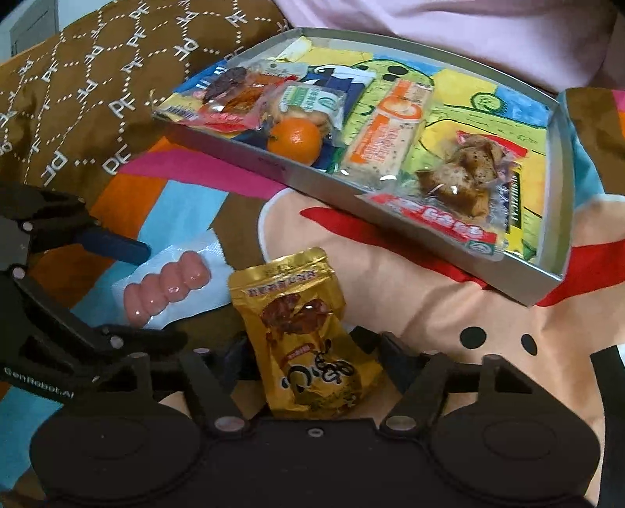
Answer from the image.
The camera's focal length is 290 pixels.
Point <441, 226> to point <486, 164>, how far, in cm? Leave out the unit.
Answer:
6.8
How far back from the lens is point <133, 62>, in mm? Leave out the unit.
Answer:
231
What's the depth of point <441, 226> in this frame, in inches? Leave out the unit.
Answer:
4.6
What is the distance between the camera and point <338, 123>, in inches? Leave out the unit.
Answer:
7.8
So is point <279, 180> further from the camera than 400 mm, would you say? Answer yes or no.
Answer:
No.
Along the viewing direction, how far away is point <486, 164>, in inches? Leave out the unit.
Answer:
5.6
